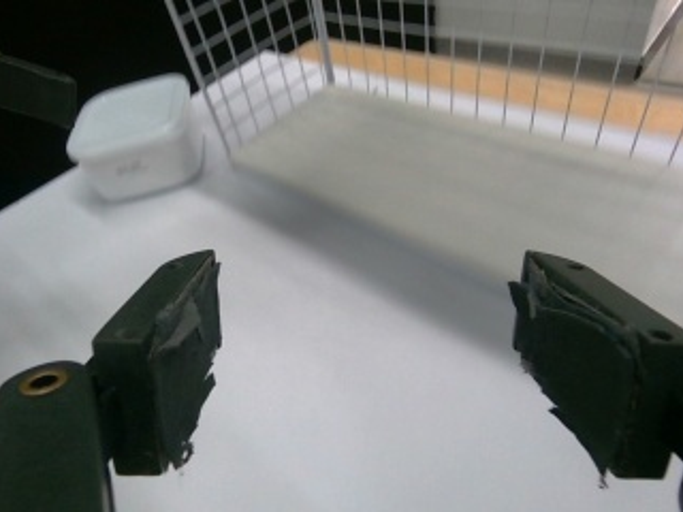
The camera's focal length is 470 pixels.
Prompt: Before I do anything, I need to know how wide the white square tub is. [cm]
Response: 11.7cm.

